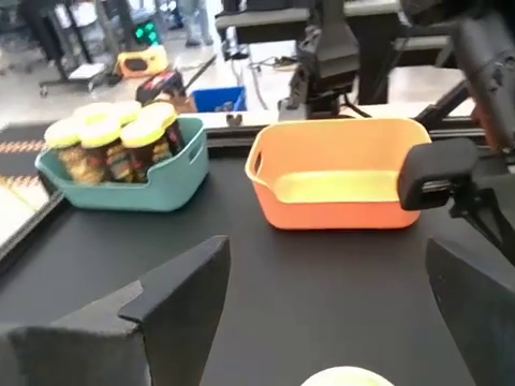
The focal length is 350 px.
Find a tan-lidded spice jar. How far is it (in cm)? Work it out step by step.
Position in the image: (61, 135)
Edge pixels: (59, 120), (85, 182)
Size in the image = √((85 − 59)² + (182 − 120)²) = 67 px
Real size ≈ 8.9 cm
Depth = focal length × real size / size in the image = 350 × 8.9 / 67 = 46.5 cm
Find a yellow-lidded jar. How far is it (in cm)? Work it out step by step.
Position in the image: (143, 135)
Edge pixels: (129, 155), (167, 140)
Size in the image = √((167 − 129)² + (155 − 140)²) = 41 px
Real size ≈ 4.9 cm
Depth = focal length × real size / size in the image = 350 × 4.9 / 41 = 41.8 cm
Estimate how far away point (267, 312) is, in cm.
32.7
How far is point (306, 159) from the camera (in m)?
0.486
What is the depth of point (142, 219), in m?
0.460
